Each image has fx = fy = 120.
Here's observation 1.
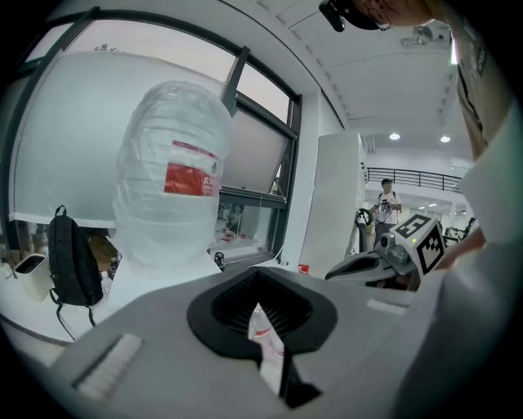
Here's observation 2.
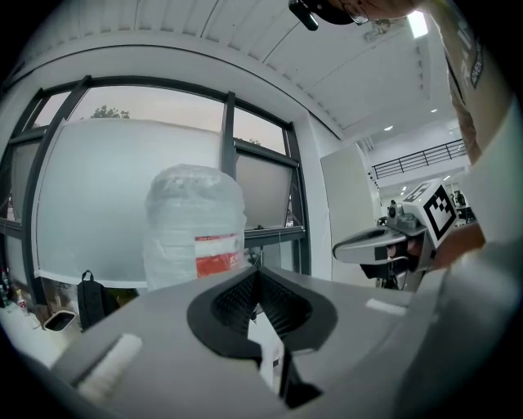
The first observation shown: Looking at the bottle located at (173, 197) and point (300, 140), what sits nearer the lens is the bottle located at (173, 197).
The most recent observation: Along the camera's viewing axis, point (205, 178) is 248mm out.
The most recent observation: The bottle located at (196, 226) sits 221mm from the camera.
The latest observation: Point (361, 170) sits 882mm from the camera.
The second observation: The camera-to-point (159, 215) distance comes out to 206mm.
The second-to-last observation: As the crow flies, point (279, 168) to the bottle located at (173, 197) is 1400mm.
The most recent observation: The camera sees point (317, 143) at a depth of 1328mm.
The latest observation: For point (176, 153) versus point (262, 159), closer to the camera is point (176, 153).
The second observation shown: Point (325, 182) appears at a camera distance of 1202mm.
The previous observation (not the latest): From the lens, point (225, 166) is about 998mm away.
